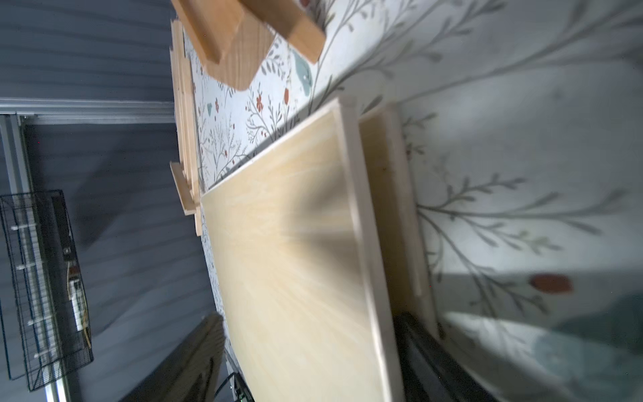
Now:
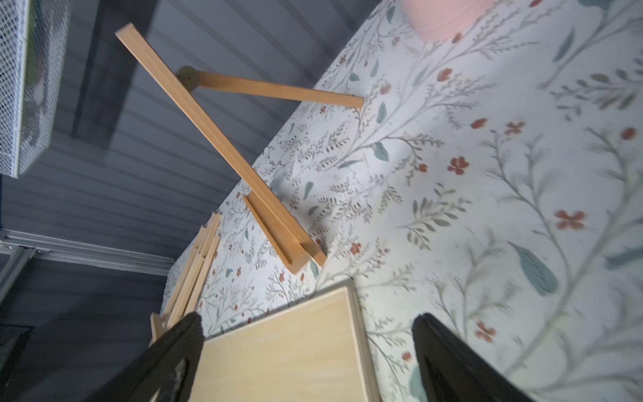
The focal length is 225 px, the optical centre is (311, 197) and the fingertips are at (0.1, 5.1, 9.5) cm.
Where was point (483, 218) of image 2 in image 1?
out of view
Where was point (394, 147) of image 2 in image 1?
out of view
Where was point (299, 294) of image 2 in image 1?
[284, 127]
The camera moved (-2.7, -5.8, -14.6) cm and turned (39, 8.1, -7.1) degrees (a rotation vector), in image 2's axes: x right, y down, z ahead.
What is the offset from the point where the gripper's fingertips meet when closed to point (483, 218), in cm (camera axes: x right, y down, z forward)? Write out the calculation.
Same point in image 1: out of view, so can't triangulate
Depth by eye ≈ 17.8 cm
Right of the camera ≈ 13.6 cm
Down from the camera ≈ 1.5 cm
Offset = (right, down, depth) − fingertips = (13.6, 1.5, 17.8) − (0.1, 5.1, 9.5) = (13.5, -3.6, 8.3) cm
Would the fingertips close on that exact spot? no
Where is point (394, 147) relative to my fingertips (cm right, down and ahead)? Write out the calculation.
Same point in image 1: out of view, so can't triangulate
Depth by eye ≈ 26.2 cm
Right of the camera ≈ 9.7 cm
Down from the camera ≈ -5.5 cm
Offset = (right, down, depth) − fingertips = (9.7, -5.5, 26.2) − (0.1, 5.1, 9.5) = (9.6, -10.6, 16.7) cm
Would the fingertips close on that exact spot? no
